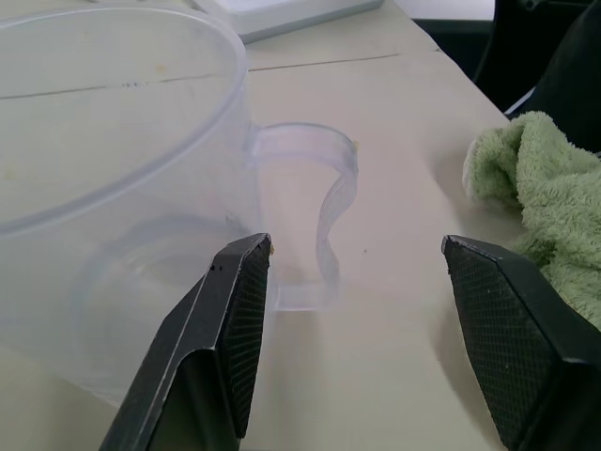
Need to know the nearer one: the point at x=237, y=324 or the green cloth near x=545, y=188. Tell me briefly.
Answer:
It's the point at x=237, y=324.
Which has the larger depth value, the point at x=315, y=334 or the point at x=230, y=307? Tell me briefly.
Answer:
The farther one is the point at x=315, y=334.
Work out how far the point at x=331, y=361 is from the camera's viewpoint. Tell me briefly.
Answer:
I'd estimate 15.2 centimetres.
